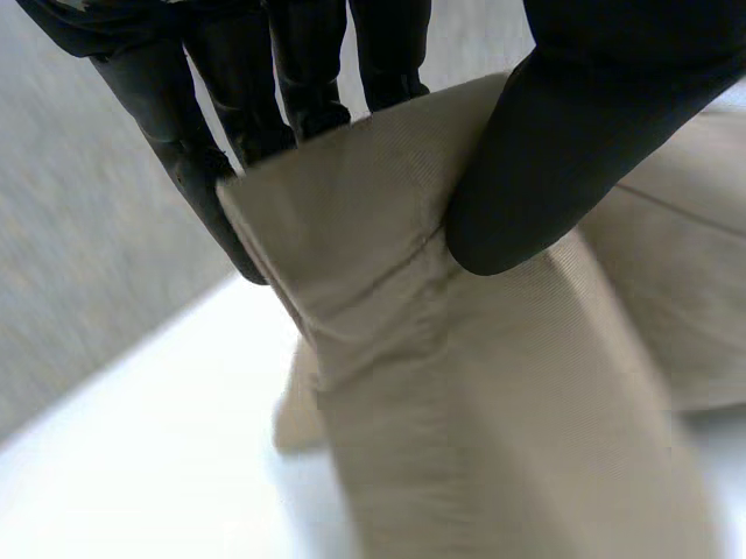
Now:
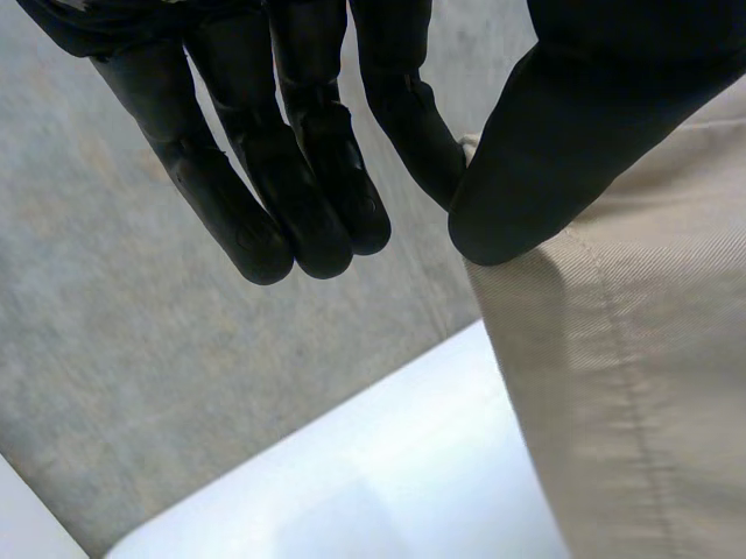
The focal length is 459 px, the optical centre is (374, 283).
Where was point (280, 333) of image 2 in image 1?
[97, 237]
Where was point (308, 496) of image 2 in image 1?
[147, 400]
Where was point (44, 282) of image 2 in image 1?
out of view
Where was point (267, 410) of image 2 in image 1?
[101, 324]
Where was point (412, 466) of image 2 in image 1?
[253, 349]
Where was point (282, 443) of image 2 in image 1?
[126, 356]
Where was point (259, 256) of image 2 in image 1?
moved
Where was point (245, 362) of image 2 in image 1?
[59, 274]
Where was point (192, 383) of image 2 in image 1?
out of view
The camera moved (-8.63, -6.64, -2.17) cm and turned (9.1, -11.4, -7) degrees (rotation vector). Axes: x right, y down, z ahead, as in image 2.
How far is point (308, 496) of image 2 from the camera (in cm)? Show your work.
Same point in image 1: (147, 400)
Lens distortion: small
With the camera's turn undone = (147, 400) rotated by (-9.1, 11.4, 7) degrees = (228, 446)
Shift in x = 228 - 308 = -80 px
Pixels from centre = 228 - 374 = -146 px
Depth = (focal length * move right - pixels from centre * move ahead) / shift = (459 * (-8.63) - (-146) * (-2.17)) / (-80) = (-3961.17 - 316.82) / (-80) = -4277.99 / (-80) = 53.5 cm
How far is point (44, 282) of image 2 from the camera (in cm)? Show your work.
Same point in image 1: out of view, so can't triangulate
Depth by eye: about 53.0 cm
